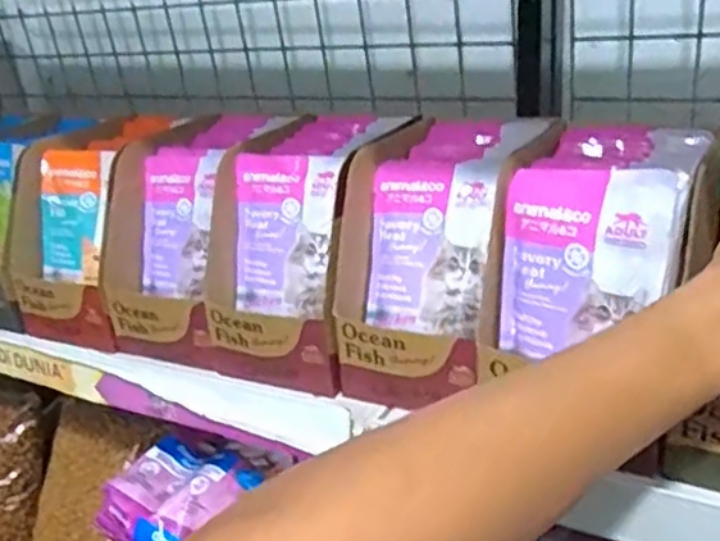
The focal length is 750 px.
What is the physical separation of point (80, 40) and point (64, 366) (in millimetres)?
623

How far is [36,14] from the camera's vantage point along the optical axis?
3.371 ft

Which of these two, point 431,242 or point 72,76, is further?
point 72,76

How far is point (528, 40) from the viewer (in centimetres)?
63.9

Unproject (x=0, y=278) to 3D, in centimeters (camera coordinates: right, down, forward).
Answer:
(-29.6, 0.7, 62.0)

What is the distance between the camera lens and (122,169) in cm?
58.0

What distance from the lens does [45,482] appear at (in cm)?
77.5

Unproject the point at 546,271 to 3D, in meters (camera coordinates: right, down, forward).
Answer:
(0.105, 0.000, 0.422)

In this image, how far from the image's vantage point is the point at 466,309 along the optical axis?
0.48 metres

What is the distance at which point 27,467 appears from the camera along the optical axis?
77.5 centimetres

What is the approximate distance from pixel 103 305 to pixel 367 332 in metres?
0.23

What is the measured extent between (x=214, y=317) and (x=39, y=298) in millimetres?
166

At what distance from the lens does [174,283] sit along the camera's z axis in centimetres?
58.1

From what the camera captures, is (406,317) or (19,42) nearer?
(406,317)

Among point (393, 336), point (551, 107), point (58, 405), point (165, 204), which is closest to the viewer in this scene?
point (393, 336)

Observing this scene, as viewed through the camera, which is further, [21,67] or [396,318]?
[21,67]

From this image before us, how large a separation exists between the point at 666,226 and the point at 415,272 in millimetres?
166

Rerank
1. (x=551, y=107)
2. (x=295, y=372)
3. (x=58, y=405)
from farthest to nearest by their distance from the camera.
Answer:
(x=58, y=405) > (x=551, y=107) > (x=295, y=372)

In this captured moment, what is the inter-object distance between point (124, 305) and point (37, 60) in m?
0.65

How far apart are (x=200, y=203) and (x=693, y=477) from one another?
0.38 meters

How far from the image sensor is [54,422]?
0.77 m

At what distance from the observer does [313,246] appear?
52.3cm

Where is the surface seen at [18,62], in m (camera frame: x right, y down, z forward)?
(-0.499, -0.304, 1.098)
